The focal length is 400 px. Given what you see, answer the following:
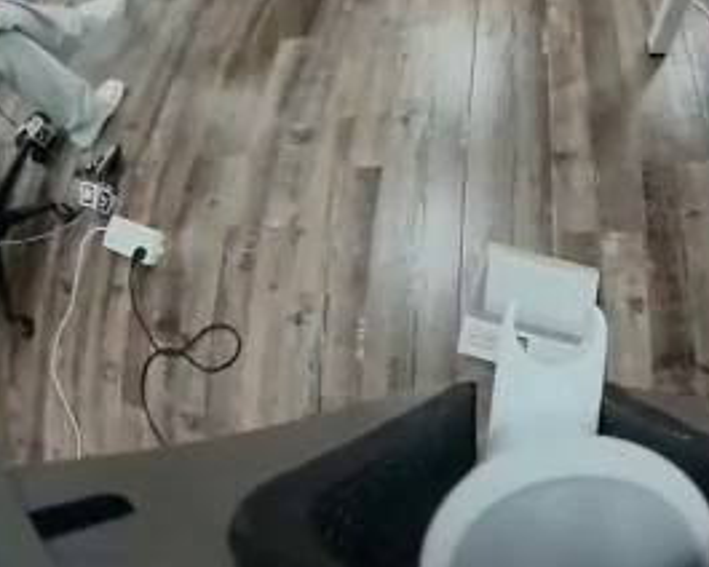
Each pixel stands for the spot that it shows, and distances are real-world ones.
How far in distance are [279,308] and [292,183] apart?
0.300m

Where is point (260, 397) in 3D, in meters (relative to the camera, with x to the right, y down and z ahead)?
(-0.213, 0.251, 0.974)

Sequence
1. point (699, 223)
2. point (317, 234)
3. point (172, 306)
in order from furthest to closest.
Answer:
point (172, 306), point (317, 234), point (699, 223)

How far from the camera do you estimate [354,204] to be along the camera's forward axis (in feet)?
3.131

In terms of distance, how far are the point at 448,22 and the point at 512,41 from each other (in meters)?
0.196

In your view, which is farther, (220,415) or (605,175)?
(220,415)

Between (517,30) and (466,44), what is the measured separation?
144 mm

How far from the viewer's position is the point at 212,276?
3.520ft

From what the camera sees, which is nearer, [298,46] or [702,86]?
[702,86]

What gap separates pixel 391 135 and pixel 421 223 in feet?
0.788

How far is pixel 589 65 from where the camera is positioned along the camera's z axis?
77.4 cm

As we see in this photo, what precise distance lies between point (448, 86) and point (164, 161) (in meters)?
0.848

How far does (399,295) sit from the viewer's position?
0.882 m

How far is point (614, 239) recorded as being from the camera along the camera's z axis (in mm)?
714

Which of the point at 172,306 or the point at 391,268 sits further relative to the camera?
the point at 172,306

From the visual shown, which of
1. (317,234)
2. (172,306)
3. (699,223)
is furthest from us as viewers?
(172,306)

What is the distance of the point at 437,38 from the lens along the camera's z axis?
0.947 meters

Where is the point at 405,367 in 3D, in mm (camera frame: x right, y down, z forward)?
(98, 174, 857)

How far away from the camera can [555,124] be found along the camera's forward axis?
79.3 centimetres

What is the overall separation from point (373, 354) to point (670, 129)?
33.53 inches

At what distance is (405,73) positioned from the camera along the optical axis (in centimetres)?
96.3

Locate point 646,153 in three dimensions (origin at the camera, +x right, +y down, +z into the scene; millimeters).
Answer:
(631, -276, 700)

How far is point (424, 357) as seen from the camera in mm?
845
